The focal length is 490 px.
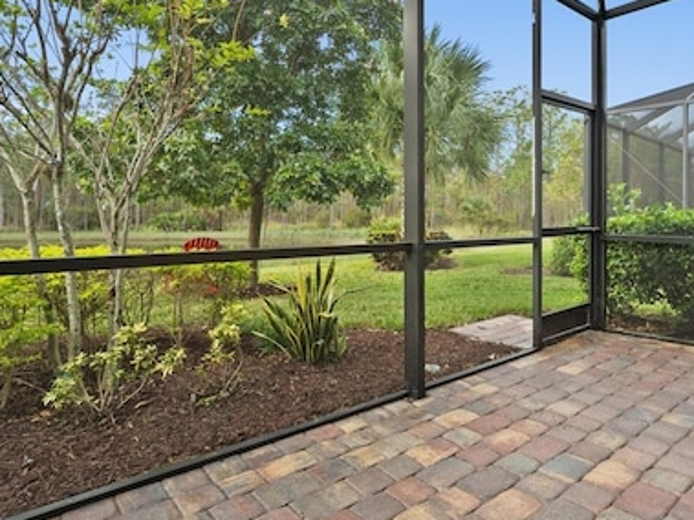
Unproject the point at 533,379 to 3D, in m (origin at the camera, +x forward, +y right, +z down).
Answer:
(3.12, 1.22, 0.77)

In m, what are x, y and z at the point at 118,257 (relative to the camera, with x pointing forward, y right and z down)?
(2.02, -0.86, -0.02)

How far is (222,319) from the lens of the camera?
336 centimetres

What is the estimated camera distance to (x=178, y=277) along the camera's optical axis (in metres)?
3.18

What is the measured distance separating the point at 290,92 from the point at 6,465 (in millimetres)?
2812

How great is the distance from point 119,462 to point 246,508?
0.70 meters

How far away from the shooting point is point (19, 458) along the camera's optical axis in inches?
91.7

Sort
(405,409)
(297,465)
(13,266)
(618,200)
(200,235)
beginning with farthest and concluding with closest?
(618,200) → (200,235) → (405,409) → (297,465) → (13,266)

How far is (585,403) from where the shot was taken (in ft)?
8.84

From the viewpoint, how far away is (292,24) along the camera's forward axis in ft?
12.2

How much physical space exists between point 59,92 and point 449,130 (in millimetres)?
3329

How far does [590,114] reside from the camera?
408 centimetres

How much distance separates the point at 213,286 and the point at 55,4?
5.64ft

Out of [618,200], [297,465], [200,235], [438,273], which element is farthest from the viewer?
[438,273]

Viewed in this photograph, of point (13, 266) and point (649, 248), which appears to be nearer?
point (13, 266)

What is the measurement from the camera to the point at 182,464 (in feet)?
7.36

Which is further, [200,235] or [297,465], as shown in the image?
[200,235]

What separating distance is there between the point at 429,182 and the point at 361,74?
1199mm

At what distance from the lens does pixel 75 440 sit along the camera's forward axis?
8.13 feet

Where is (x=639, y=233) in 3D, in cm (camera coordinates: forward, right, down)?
(395, 255, -23)

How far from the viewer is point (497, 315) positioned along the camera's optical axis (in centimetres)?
495

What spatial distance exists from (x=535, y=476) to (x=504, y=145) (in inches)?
123

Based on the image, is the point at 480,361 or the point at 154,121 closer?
the point at 154,121
